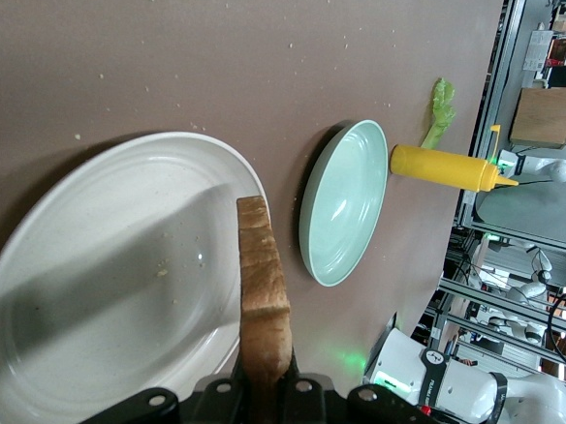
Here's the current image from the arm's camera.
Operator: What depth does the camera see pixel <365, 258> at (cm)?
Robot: 62.1
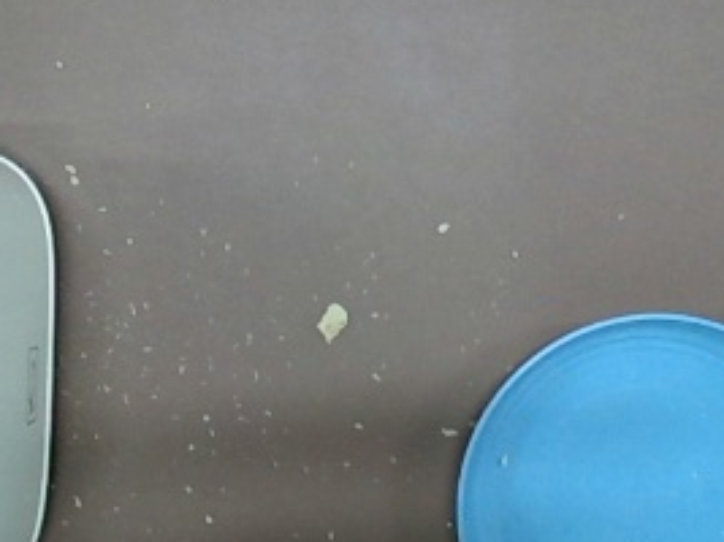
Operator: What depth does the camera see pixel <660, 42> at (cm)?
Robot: 53.6
